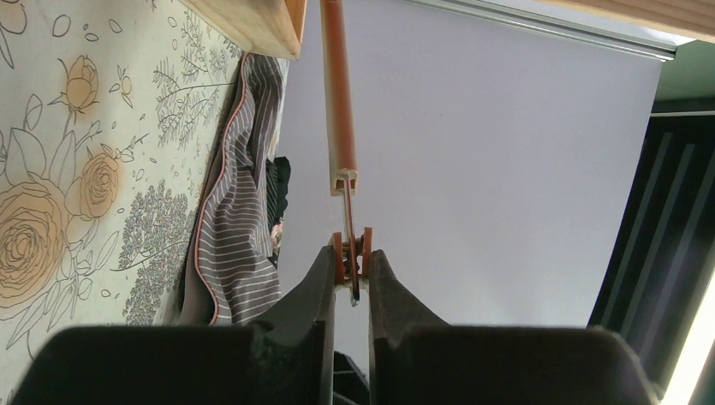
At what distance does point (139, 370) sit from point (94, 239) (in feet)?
0.485

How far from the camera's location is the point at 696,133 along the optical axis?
2.026 meters

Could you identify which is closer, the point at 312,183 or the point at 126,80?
the point at 126,80

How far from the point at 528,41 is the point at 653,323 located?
193.2cm

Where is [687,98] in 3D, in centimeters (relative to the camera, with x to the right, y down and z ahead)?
(166.7, -52.8, 183.8)

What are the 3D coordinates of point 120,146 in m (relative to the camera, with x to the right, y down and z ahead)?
(-0.103, -0.024, 0.160)

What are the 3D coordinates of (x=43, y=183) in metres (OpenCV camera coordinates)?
(-0.100, -0.006, 0.116)

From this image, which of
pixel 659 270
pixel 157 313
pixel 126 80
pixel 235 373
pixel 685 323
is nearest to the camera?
pixel 235 373

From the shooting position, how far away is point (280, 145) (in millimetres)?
872

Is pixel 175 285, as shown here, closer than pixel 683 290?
Yes

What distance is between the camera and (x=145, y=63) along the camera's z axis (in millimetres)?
171

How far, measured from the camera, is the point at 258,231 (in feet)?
1.118

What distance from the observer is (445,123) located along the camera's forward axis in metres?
0.921

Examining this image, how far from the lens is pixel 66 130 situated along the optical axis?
0.406 ft

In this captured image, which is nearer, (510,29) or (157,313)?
(157,313)

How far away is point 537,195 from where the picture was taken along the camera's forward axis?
3.193 ft

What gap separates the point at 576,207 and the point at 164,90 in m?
1.058

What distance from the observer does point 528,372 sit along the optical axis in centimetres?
3.1

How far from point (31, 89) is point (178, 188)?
0.442 ft

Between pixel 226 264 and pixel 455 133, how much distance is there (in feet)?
2.468

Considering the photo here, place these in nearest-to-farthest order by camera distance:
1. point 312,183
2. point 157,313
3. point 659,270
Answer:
1. point 157,313
2. point 312,183
3. point 659,270

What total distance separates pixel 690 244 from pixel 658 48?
1.509 meters

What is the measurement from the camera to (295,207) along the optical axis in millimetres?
909
